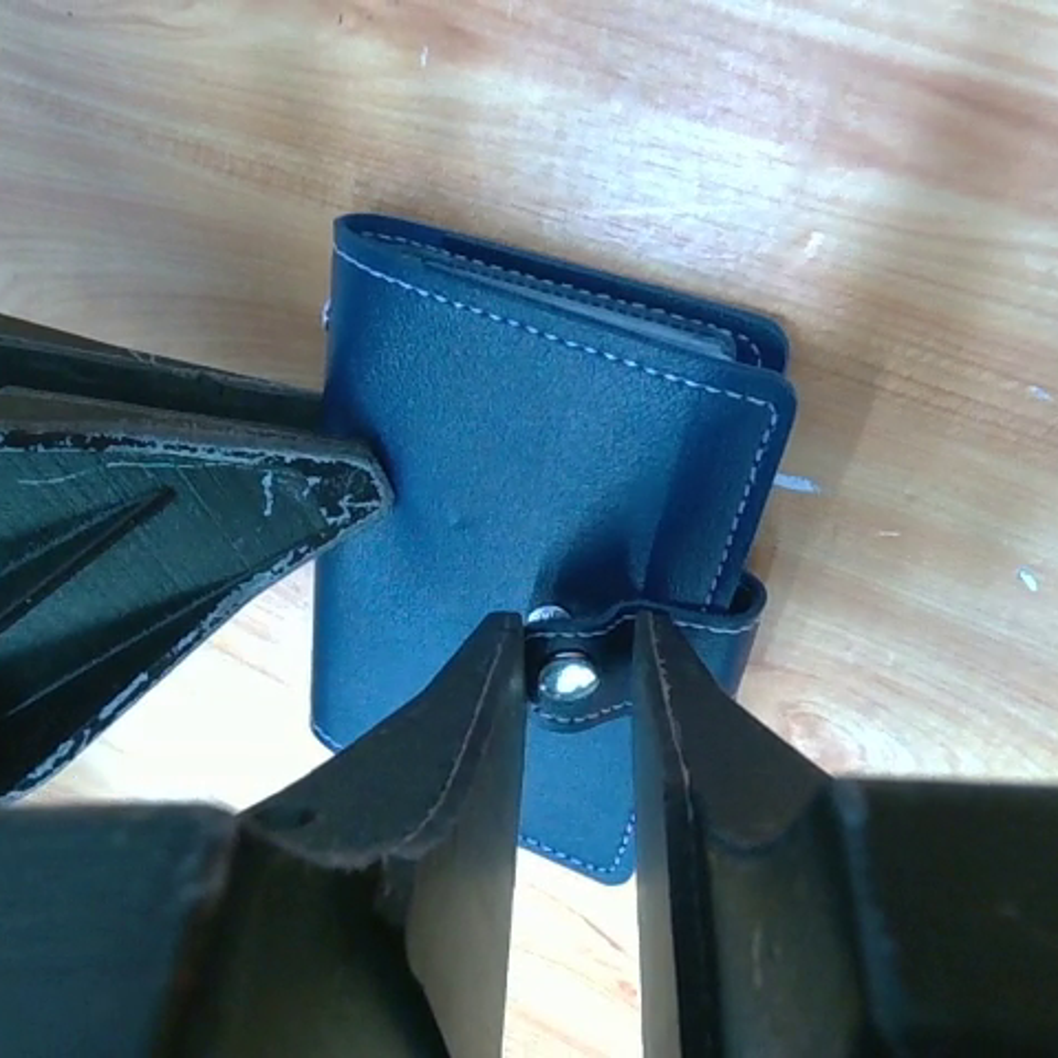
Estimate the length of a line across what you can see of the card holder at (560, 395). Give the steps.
Physical span ≈ 6.9 cm
Edge pixels: (368, 528), (764, 591)
Span in the image = √((764 − 368)² + (591 − 528)²) = 401 px
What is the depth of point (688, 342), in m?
0.136
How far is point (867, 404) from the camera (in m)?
0.139
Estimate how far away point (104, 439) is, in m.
0.127
